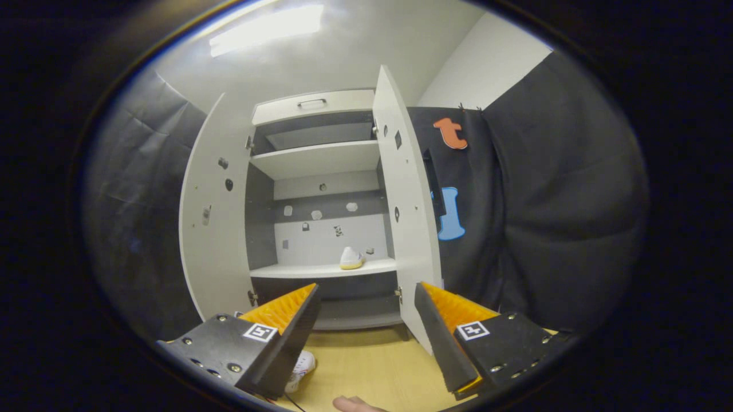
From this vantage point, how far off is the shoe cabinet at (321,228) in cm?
About 78.7cm

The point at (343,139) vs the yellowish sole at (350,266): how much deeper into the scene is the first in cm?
About 31.6cm

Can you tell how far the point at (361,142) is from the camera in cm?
About 60.4cm

